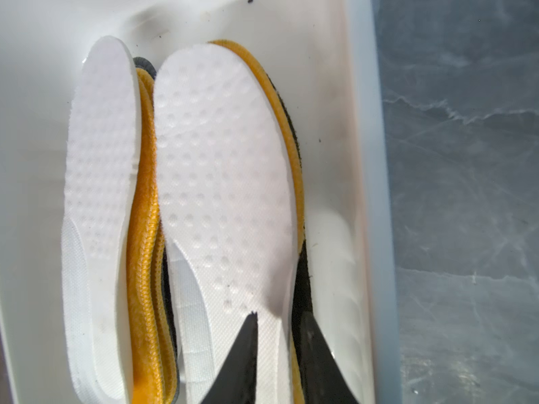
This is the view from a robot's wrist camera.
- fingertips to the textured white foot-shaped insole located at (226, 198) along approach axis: 3.7 cm
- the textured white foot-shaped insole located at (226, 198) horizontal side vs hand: Left
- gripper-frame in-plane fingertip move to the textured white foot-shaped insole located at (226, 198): Left by 2.7 cm; up by 3.8 cm
